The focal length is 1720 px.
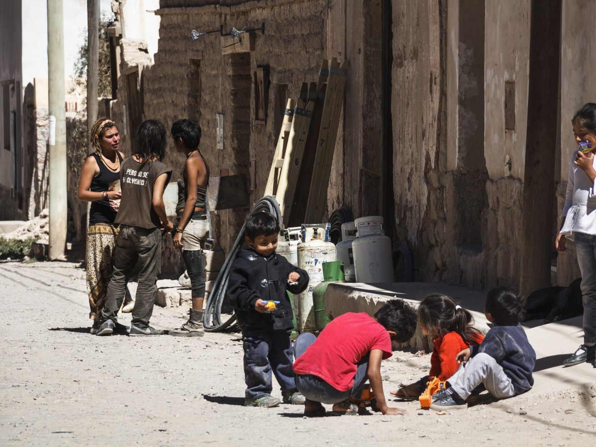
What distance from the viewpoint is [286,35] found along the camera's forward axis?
19767 mm

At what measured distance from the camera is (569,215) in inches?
328

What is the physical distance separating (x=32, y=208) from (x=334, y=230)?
23479mm

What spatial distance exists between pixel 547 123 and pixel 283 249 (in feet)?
15.7

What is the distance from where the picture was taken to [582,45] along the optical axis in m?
10.2

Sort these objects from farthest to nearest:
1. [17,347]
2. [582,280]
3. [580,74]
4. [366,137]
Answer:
[366,137]
[17,347]
[580,74]
[582,280]

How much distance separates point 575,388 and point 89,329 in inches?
276

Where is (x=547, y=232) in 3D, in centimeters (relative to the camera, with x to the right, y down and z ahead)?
(149, 5, 1025)

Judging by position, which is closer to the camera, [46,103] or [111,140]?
[111,140]

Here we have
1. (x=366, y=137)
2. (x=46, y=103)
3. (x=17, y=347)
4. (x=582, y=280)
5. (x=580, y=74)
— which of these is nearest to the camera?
(x=582, y=280)

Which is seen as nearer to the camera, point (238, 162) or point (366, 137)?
point (366, 137)

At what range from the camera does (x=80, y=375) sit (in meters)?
10.3

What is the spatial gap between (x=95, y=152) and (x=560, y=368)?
229 inches

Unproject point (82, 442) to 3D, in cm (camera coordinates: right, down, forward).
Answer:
(-90, 91, 715)

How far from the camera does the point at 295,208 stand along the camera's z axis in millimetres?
17391

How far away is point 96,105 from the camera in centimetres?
2617

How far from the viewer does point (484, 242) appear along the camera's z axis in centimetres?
1267

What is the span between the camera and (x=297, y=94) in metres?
18.9

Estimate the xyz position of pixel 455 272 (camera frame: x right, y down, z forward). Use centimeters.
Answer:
(122, 38, 1328)

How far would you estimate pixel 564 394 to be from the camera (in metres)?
7.89

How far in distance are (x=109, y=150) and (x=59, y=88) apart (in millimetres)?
15061

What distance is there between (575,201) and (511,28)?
361cm

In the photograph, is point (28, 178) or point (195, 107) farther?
point (28, 178)
